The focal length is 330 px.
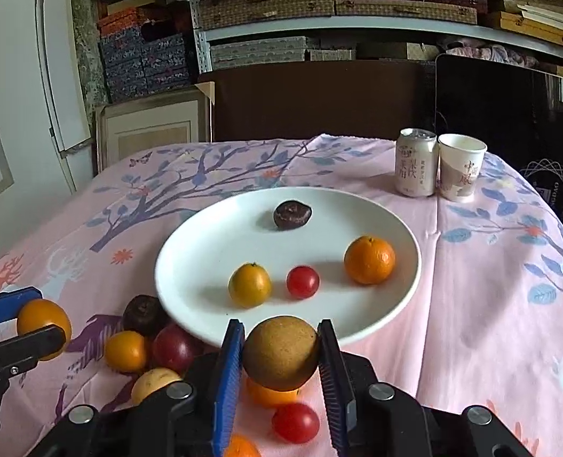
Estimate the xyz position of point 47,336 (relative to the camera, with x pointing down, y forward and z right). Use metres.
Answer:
(0.057, 0.139, -0.128)

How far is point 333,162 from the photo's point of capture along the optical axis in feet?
1.89

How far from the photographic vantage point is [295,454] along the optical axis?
0.575 ft

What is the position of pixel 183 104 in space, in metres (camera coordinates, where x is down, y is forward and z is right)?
(-0.526, 1.277, -0.411)

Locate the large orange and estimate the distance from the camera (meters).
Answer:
(43, 321), 0.148 meters

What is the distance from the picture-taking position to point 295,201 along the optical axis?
0.40 meters

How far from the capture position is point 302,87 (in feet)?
3.86

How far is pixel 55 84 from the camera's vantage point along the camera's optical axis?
116.1 cm

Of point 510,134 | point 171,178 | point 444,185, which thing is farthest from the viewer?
point 510,134

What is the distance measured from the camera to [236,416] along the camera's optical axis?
204mm

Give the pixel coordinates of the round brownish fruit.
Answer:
(280, 353)

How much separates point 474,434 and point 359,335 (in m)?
0.17

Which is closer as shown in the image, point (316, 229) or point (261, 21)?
point (316, 229)

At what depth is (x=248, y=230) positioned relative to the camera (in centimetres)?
39.6

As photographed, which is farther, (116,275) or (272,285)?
(116,275)

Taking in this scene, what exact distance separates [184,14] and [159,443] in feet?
5.70

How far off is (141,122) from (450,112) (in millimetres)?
1268

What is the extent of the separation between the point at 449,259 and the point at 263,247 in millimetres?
208

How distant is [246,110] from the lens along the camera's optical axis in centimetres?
126.8
